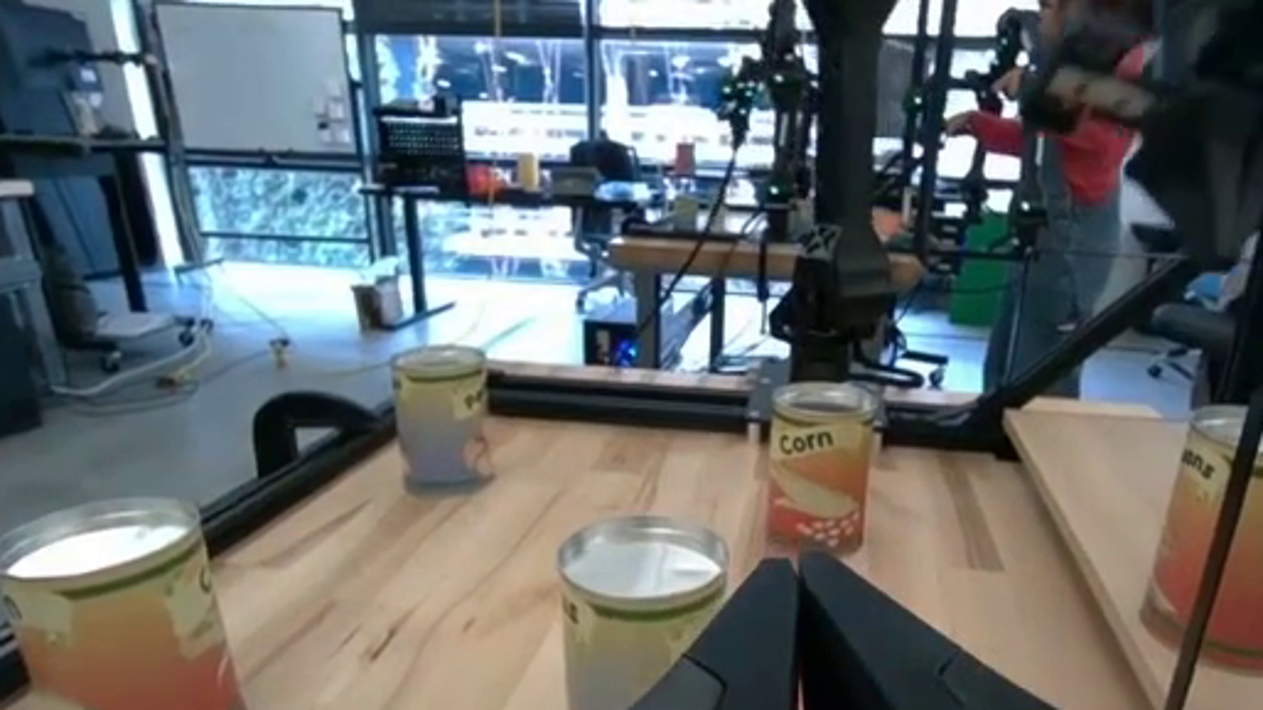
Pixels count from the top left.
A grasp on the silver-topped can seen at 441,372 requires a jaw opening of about 6 cm.
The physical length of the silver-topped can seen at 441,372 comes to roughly 10 cm.
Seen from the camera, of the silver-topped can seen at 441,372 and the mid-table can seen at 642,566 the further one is the silver-topped can.
